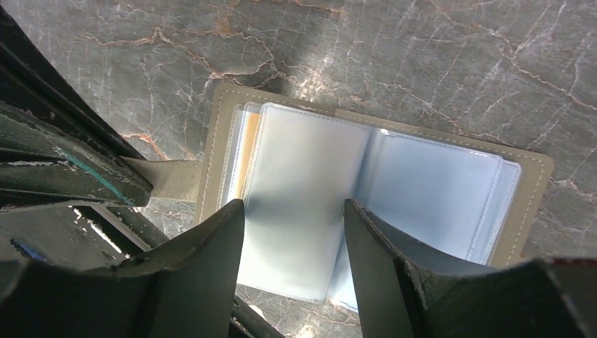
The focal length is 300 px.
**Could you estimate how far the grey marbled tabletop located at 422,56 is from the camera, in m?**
0.144 m

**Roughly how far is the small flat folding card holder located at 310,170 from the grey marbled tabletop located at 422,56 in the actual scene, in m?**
0.076 m

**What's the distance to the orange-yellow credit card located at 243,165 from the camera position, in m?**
0.166 m

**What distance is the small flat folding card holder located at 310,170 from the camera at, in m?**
0.152 m

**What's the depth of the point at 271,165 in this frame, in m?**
0.156 m

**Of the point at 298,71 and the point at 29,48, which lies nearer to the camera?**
The point at 29,48

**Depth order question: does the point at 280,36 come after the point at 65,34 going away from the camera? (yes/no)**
No

